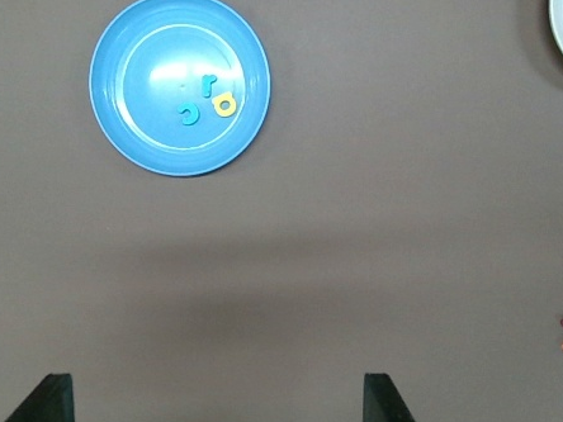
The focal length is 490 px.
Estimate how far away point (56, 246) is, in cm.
58.1
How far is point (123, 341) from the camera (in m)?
0.599
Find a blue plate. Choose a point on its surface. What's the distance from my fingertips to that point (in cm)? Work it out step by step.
Where the fingertips would meet: pixel (220, 383), depth ≈ 16.4 cm
Blue plate: pixel (146, 131), depth ≈ 55.6 cm
Ahead = object depth − fingertip depth = 55.6 − 16.4 = 39.2 cm
Right of the fingertips ≈ -10.8 cm
Down from the fingertips ≈ -13.8 cm
Total distance = √(ahead² + right² + down²) = √(39.2² + (-10.8)² + (-13.8)²) = 42.9 cm
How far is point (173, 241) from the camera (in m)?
0.581
